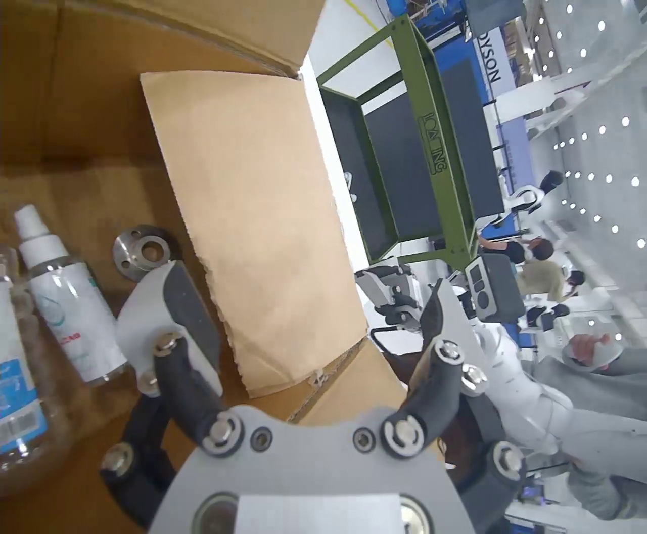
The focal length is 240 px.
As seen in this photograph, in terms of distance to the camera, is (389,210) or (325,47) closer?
(389,210)

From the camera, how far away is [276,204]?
0.182 meters

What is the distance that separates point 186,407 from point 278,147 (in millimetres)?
179

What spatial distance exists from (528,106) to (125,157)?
645.4 cm

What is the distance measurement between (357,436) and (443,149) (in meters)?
0.762

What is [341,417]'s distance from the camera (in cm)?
15.9

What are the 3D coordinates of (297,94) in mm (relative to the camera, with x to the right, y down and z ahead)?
(-13, -142, 192)

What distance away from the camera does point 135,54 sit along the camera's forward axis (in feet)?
0.385

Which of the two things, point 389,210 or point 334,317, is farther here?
point 389,210

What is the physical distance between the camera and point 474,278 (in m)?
0.254

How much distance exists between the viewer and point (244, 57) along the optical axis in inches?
6.12

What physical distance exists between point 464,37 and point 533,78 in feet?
6.513

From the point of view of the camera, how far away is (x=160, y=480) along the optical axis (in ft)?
0.209

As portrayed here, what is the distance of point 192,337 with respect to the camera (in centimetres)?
8.5

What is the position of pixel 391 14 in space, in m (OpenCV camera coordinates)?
(1.125, -3.707, 3.246)

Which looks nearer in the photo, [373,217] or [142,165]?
[142,165]

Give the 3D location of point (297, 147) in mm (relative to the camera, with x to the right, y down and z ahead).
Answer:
(-13, -97, 193)

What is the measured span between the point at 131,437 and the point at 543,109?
21.916 ft

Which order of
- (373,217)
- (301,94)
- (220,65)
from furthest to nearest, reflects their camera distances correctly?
(373,217)
(301,94)
(220,65)

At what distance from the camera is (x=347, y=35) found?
2162 millimetres

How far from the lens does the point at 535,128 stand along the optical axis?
14.040ft

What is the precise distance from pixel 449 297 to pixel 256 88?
19.0 centimetres

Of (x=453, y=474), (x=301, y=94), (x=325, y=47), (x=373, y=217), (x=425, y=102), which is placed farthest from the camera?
(x=325, y=47)
